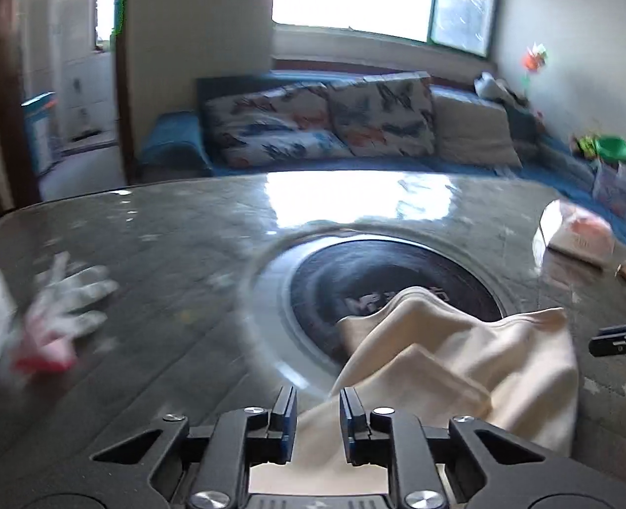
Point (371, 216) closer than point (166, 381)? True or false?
false
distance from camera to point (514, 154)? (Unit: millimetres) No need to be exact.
approximately 2048mm
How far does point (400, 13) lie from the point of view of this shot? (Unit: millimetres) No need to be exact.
approximately 2451mm
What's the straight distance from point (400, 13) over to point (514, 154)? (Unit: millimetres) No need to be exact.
approximately 1496mm
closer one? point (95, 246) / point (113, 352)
point (113, 352)
